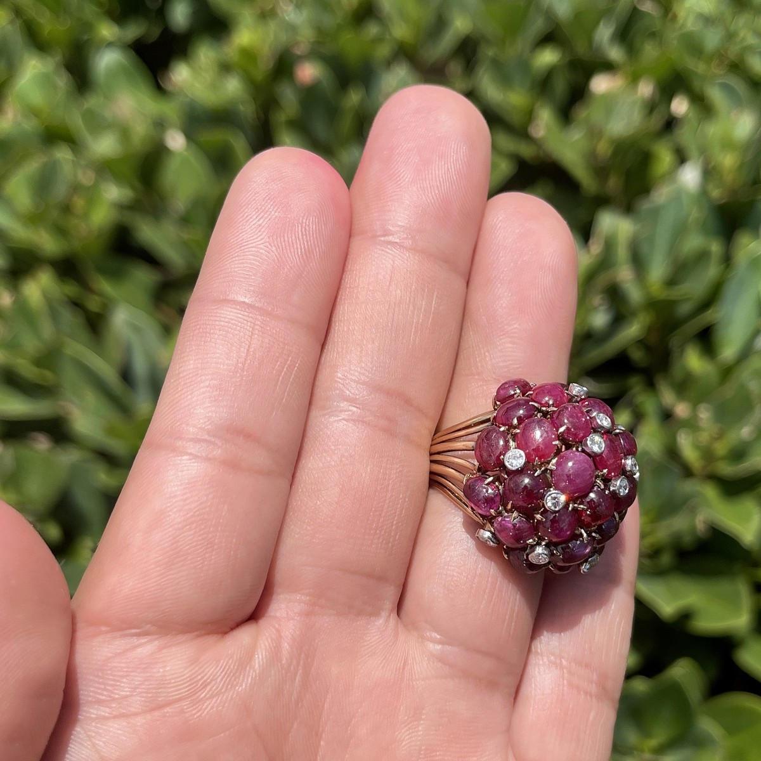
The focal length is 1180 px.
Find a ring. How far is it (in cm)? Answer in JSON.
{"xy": [541, 474], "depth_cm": 16.8}
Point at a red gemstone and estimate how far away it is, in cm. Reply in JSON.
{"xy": [573, 473], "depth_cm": 16.6}
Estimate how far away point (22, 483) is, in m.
0.17
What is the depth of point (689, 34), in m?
0.21
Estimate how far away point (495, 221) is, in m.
0.19
